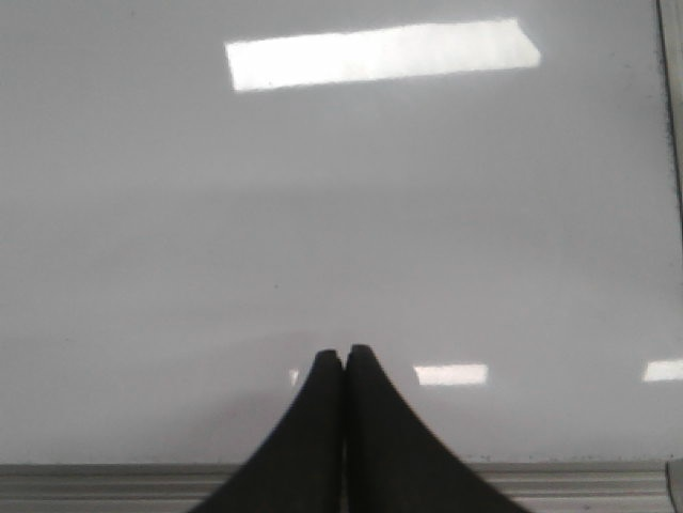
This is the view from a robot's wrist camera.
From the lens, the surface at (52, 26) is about 17.3 centimeters away.
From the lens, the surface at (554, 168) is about 16.5 centimeters away.
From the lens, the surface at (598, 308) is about 15.9 centimeters away.
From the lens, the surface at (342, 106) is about 16.9 centimeters away.
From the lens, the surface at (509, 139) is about 16.7 centimeters away.
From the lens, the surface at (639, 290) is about 15.9 centimeters away.
